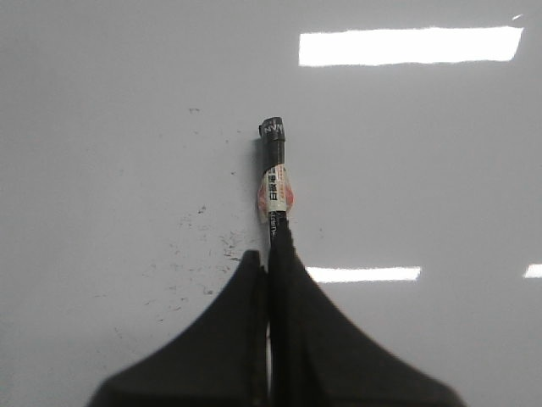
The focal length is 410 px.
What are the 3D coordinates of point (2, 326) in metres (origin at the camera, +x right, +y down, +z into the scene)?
(-0.207, 0.108, 0.320)

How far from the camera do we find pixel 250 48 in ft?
1.295

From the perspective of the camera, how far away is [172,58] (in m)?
0.389

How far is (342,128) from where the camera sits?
377mm

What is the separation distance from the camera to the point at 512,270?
348 millimetres

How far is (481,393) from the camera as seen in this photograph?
0.321 m

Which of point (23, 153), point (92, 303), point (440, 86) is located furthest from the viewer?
point (440, 86)

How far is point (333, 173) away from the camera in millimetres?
365

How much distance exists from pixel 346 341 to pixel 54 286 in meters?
0.319

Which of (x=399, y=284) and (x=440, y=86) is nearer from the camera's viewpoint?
(x=399, y=284)

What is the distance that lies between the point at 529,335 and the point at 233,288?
13.05 inches

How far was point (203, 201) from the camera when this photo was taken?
35.3 centimetres

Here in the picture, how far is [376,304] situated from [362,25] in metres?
0.261

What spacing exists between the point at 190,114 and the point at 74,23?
145mm

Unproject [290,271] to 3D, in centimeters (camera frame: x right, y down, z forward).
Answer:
(0.5, 2.2, 10.4)

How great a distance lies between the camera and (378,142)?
0.374 meters

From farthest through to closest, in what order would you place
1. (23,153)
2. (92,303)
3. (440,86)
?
(440,86) → (23,153) → (92,303)

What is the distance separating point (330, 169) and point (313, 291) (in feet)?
0.906

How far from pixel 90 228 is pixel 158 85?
0.460 ft

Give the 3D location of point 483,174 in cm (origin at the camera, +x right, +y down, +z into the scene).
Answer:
(18.7, -0.9, 37.0)

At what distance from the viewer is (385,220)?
355 millimetres

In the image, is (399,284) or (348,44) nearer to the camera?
(399,284)

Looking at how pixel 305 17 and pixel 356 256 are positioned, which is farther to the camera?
pixel 305 17
